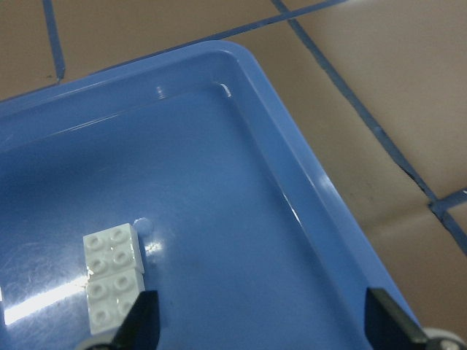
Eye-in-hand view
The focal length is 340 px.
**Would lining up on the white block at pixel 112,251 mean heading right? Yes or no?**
No.

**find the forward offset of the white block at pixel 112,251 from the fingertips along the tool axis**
About 6.5 cm.

